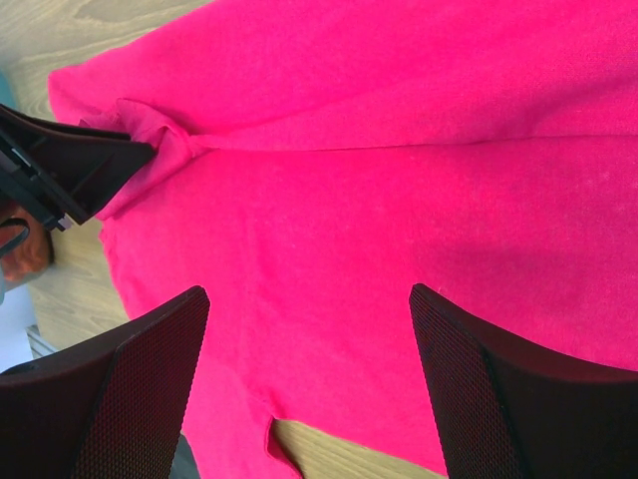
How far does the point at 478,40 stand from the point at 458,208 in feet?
0.271

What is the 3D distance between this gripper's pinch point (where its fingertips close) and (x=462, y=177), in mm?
112

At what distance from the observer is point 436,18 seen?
19.5 centimetres

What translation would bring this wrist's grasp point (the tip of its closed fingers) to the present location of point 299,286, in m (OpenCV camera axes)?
(-0.011, 0.014, 0.145)

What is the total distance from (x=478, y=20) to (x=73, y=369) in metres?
0.210

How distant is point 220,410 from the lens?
401mm

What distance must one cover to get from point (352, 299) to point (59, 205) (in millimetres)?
220

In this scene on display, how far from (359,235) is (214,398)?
0.259 meters

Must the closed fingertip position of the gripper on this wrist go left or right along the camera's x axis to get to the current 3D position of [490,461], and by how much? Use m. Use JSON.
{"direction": "right", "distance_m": 0.040}

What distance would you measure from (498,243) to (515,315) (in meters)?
0.040

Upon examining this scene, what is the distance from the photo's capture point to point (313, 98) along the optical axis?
0.247m

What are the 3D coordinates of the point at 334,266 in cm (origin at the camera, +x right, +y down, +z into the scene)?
(0.9, 1.7, 27.1)

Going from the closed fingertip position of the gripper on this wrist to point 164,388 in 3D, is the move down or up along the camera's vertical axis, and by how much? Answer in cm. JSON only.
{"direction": "down", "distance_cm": 2.2}

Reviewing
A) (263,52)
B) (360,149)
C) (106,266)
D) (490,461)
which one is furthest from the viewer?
(106,266)

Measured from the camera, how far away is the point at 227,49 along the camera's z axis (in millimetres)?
278

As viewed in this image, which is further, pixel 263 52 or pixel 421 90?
pixel 263 52

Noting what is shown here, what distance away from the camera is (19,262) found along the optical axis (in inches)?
20.66

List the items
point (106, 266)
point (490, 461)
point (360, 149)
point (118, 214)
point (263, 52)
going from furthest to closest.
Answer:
point (106, 266), point (118, 214), point (263, 52), point (360, 149), point (490, 461)

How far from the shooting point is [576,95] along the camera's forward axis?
170 millimetres

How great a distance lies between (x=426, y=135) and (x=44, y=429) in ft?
0.659

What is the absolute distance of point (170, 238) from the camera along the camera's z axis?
1.242ft

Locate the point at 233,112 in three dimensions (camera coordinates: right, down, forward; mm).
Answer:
(-64, -95, 288)

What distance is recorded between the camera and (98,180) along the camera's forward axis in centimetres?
30.5

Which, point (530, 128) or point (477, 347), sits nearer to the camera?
point (477, 347)

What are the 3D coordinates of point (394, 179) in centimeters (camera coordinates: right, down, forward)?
(4.3, -3.7, 23.0)

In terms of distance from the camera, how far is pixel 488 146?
0.645 ft

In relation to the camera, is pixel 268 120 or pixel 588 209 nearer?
pixel 588 209
